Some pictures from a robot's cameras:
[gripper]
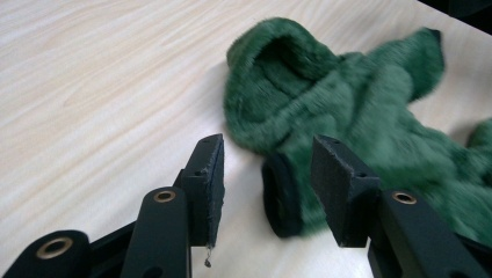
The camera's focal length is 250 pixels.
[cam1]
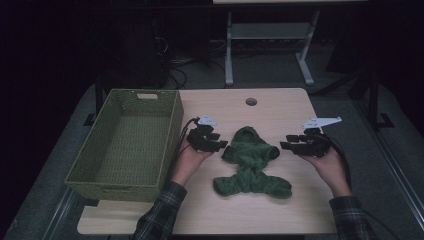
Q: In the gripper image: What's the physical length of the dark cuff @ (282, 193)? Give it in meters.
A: 0.052 m or so.
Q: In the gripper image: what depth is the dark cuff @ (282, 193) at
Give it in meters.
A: 0.146 m, roughly.
